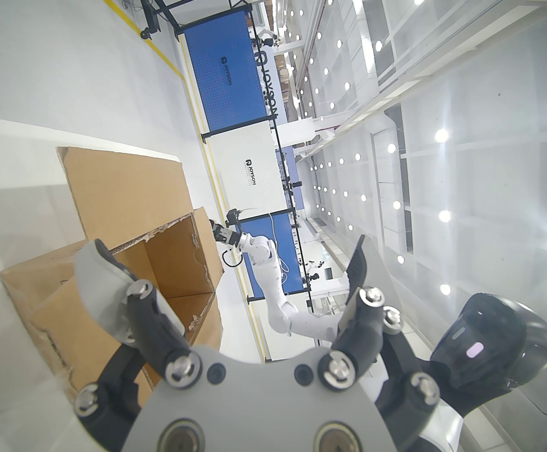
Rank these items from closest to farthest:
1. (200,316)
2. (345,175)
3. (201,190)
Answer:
(200,316)
(201,190)
(345,175)

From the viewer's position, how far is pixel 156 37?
214.2cm

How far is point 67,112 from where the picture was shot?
0.992 metres

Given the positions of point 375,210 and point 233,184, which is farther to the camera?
point 375,210

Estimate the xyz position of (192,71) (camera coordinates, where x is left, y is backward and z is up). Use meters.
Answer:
(0.984, -2.845, 2.277)

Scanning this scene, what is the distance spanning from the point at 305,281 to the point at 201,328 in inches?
132.49

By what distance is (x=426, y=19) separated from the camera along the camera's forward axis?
111.64 inches

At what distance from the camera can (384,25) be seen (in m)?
3.737

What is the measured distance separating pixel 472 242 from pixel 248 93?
452.4 cm

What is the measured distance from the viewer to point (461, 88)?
9.899 ft

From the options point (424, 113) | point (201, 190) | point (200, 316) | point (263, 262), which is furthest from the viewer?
point (424, 113)

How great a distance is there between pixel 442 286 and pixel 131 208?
5724 millimetres

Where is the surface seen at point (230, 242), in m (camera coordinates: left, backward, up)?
(0.120, -0.803, -0.048)

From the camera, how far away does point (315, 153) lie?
7505mm

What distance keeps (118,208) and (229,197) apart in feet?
9.998

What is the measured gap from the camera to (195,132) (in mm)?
2862

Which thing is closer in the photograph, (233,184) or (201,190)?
(201,190)

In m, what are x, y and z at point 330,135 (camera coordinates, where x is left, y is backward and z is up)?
(-2.108, -6.197, 2.895)

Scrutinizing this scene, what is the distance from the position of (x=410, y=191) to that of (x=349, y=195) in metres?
2.380

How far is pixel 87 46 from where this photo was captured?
116.2 centimetres

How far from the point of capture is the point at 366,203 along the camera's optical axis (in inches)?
245.73

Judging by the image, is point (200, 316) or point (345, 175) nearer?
point (200, 316)

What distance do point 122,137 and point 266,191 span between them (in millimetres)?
2078
